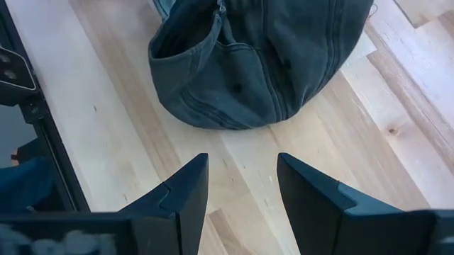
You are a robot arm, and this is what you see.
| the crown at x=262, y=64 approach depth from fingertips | 0.118 meters |
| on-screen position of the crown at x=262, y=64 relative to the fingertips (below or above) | above |
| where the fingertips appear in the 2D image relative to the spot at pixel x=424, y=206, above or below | above |
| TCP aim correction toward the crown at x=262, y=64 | 0.022 meters to the right, 0.037 meters up |
